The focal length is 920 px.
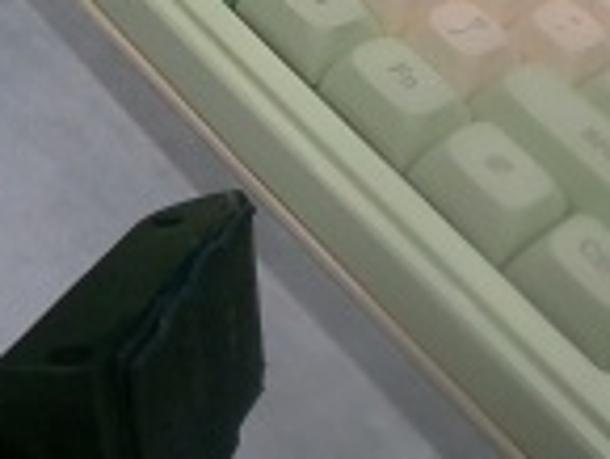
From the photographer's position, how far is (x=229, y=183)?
17.6cm

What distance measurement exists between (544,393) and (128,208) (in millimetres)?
80

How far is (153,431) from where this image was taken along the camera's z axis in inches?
2.97

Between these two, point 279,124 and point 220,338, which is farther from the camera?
point 279,124

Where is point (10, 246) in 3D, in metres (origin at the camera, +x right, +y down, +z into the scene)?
(-0.047, 0.003, 0.162)

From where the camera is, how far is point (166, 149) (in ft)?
0.58

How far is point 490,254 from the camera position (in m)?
0.15

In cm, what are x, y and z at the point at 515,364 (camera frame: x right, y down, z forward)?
(3.3, 2.1, 13.8)

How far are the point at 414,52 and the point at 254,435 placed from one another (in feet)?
0.24

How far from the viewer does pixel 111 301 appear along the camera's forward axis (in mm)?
79

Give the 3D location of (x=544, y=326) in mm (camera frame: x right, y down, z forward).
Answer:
(38, 15, 139)

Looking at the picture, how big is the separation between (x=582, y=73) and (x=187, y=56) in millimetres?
73

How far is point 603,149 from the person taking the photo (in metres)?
0.15

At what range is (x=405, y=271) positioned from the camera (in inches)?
5.83

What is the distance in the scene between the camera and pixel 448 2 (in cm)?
17.4

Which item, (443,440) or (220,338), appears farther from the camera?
(443,440)

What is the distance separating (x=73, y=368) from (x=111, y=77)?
124mm

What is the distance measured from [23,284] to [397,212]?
0.200ft

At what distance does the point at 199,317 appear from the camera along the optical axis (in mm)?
86
